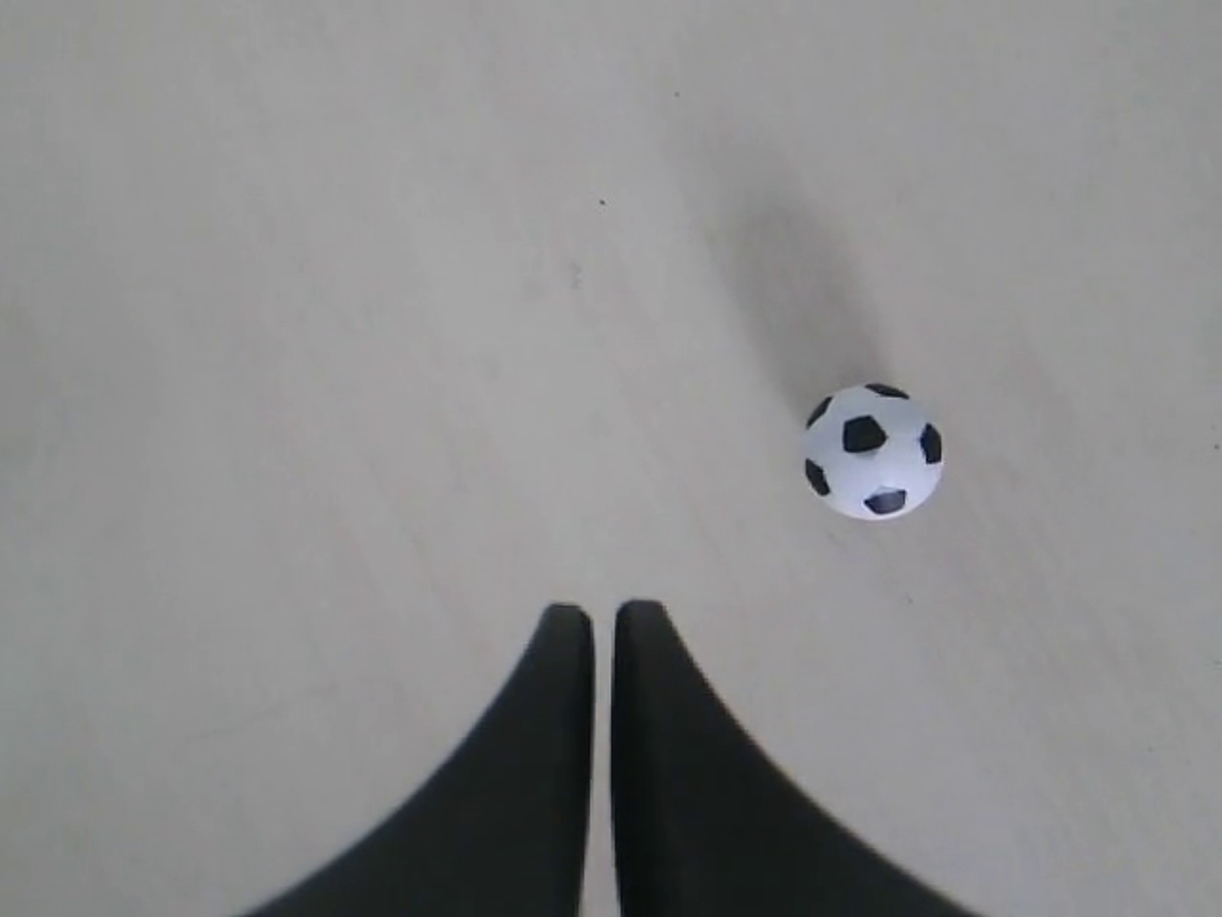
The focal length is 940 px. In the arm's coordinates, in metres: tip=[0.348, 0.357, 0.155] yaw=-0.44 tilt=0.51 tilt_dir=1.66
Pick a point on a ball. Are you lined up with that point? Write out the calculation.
Ball: pixel (871, 444)
Where the gripper would land: (739, 572)
Error right in the image ≈ 0.035 m
Error up in the image ≈ 0.034 m
Image right, in the arm's axes = (cos(yaw), sin(yaw)) = (cos(-0.44), sin(-0.44)) = (0.905, -0.426)
Image up, in the arm's axes = (-sin(yaw), cos(yaw)) = (0.426, 0.905)
Move = error right × image right + error up × image up = 0.035 × (0.905, -0.426) + 0.034 × (0.426, 0.905) = (0.046, 0.016) m
Target = tip + move = (0.348, 0.357) + (0.046, 0.016) = (0.394, 0.373) m
Length of the move = √(0.046² + 0.016²) = 0.049 m
Lined up (within 0.02 m)? 0.049 ≥ 0.02, so no
